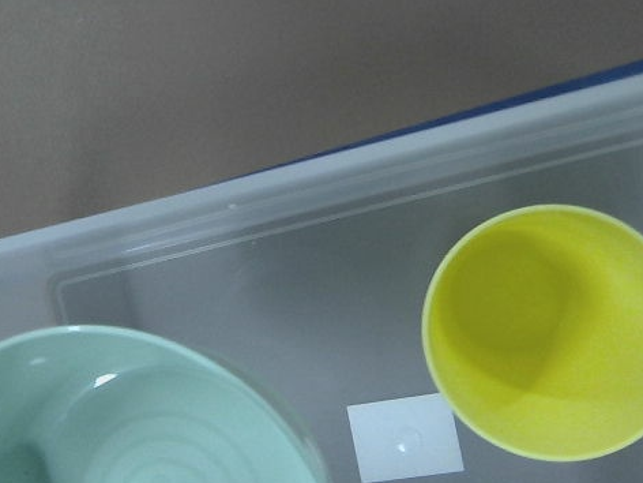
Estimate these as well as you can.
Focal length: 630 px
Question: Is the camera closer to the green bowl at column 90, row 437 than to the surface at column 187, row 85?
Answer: yes

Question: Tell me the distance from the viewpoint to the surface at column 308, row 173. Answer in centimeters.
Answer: 18.6

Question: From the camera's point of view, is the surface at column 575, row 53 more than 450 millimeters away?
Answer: no

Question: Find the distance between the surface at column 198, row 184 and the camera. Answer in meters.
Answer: 0.283

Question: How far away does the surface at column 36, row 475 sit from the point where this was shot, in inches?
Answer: 8.2

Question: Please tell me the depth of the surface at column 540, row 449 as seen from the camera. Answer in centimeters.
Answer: 19.4

